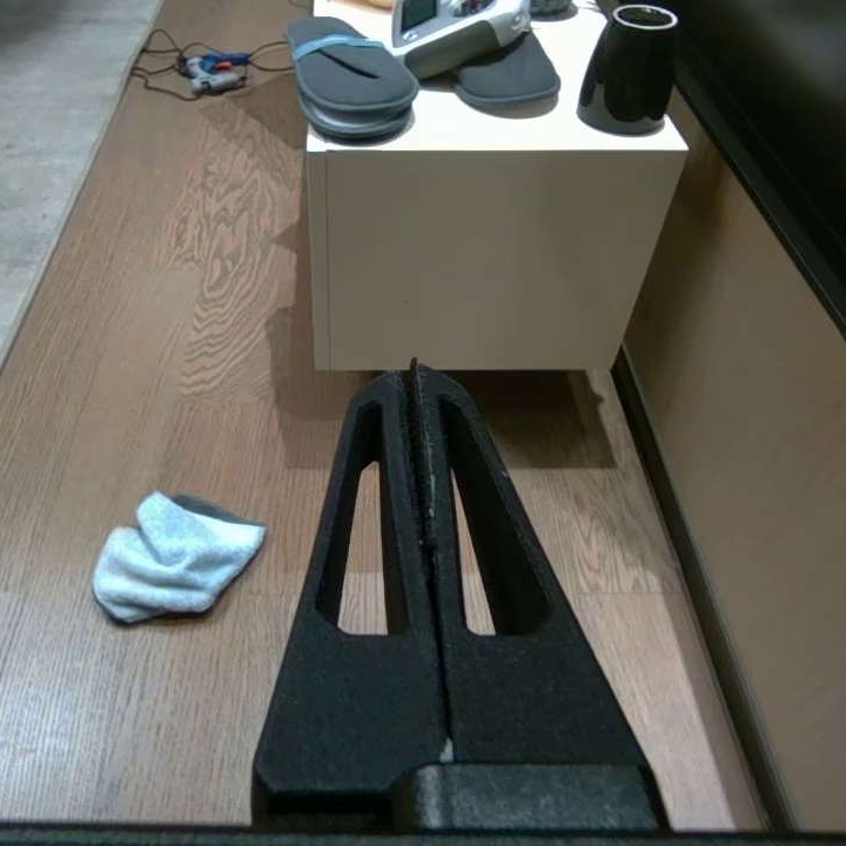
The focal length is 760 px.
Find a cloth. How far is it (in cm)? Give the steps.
Location: (175, 572)
Edges: (135, 527), (217, 596)
Size in pixels = sqrt((217 - 135)^2 + (596 - 527)^2) = 107 px
Real size ≈ 12.6 cm
Distance from the camera = focal length * real size / size in pixels = 760 * 12.6 / 107 = 89.5 cm
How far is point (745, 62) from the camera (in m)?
0.795
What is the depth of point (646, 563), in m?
0.895
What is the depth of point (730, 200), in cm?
78.2
